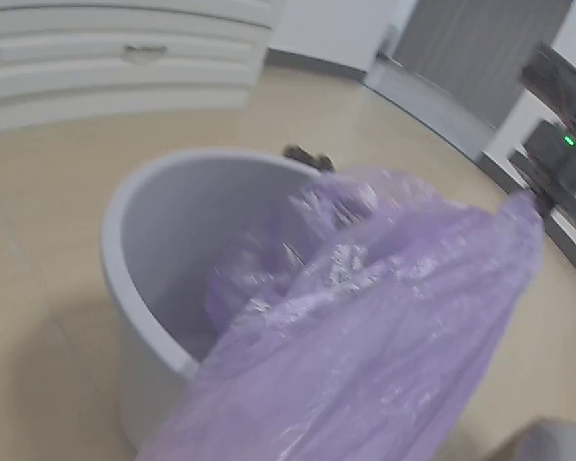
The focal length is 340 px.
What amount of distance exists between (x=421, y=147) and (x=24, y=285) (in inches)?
72.59

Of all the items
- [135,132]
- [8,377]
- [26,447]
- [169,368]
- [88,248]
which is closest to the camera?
[169,368]

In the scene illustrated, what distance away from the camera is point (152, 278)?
269 millimetres

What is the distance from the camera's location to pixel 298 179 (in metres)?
0.30

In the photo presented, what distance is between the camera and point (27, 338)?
0.962 ft

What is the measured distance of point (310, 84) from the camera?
1830 millimetres

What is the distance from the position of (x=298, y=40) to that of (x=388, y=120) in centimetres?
61.9

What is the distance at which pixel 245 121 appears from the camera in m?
1.05

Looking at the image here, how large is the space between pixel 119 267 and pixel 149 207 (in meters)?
0.08

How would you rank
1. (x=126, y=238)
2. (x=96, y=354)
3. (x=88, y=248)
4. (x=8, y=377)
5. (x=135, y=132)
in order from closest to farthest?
(x=126, y=238)
(x=8, y=377)
(x=96, y=354)
(x=88, y=248)
(x=135, y=132)

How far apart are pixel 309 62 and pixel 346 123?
0.81 m

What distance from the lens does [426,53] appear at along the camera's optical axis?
643.8 cm

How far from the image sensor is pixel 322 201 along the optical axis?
24.8 cm

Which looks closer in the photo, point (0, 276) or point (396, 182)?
point (396, 182)

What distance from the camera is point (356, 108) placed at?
1.83m

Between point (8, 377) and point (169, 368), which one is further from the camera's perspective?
point (8, 377)

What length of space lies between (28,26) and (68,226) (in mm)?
430

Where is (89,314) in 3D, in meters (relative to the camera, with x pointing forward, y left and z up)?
(0.356, 0.234, -0.095)

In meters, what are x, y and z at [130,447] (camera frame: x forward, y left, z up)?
(0.264, 0.142, -0.209)

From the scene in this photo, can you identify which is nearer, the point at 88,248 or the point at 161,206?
the point at 161,206

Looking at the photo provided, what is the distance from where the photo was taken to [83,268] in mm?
405

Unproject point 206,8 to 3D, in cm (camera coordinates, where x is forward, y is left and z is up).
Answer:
(79.1, 15.2, 54.4)

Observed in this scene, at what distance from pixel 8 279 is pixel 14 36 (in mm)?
499
